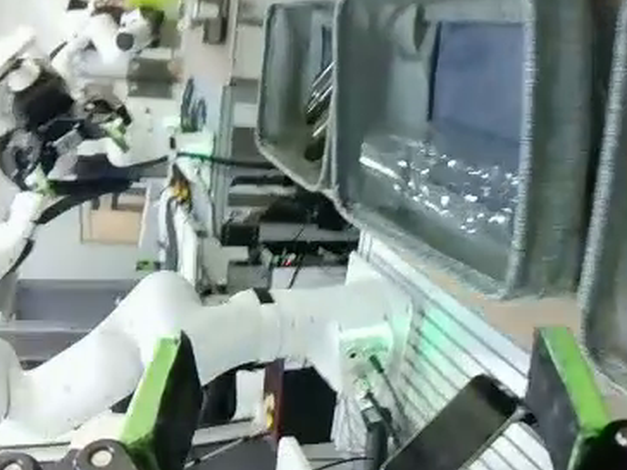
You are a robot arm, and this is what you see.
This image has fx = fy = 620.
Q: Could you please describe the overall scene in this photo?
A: The photo shows a cluttered robotics workspace, with a white robot arm in the lower left and more robotic equipment in the upper left. Grey bins stand on the right, one of them holding something shiny and transparent. The gripper's green and black fingers are visible along the bottom edge.
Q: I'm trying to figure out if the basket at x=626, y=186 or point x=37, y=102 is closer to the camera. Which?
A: basket at x=626, y=186
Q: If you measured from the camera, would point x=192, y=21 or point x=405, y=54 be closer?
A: point x=405, y=54
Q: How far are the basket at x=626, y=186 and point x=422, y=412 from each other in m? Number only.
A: 0.655
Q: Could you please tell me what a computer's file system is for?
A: A file system organises how data is stored on a drive so that files can be saved, named and found again.
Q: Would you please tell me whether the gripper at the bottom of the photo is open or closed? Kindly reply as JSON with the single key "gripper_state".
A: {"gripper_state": "open"}
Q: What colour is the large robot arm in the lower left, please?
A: The robot arm is white.
